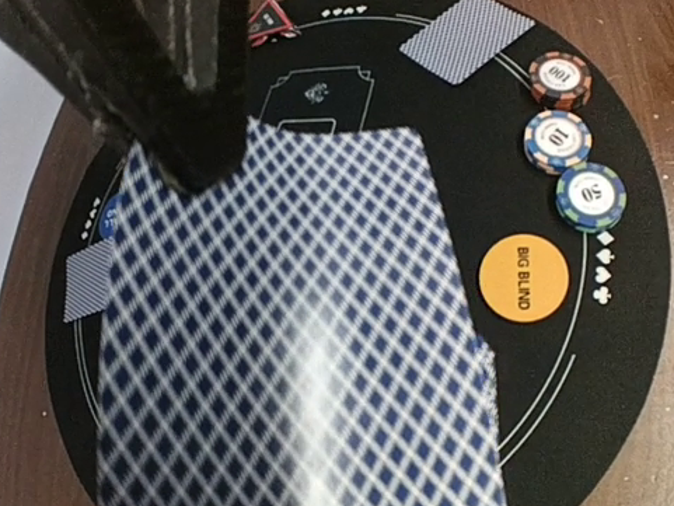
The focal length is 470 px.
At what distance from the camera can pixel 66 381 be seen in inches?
13.20

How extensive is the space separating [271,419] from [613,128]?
278 mm

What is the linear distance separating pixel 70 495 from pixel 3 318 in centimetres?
21.6

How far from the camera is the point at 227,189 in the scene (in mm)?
81

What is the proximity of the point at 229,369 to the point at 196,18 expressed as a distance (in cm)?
6.1

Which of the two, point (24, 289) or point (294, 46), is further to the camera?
point (24, 289)

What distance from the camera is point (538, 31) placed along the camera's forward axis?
11.58 inches

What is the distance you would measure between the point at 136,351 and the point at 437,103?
0.28m

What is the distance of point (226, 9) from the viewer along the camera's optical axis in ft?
0.25

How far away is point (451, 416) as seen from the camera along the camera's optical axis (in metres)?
0.07

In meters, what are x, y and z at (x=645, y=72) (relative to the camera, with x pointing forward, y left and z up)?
(0.257, -0.206, 0.126)

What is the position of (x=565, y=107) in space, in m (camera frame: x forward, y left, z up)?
(0.260, -0.140, 0.092)

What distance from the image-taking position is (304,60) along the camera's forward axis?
36.0 cm

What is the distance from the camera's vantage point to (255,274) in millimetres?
74

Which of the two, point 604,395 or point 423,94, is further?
point 423,94

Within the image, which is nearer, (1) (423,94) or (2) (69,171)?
(1) (423,94)

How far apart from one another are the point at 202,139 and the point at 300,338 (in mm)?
37

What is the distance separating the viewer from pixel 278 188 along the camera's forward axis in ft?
0.27

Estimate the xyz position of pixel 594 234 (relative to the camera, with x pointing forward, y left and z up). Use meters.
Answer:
(0.234, -0.142, 0.012)

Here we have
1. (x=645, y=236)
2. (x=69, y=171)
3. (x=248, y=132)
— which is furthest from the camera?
(x=69, y=171)

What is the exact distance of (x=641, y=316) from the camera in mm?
210

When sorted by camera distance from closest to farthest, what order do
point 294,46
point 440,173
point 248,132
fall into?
point 248,132 < point 440,173 < point 294,46

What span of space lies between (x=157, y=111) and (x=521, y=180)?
237 millimetres
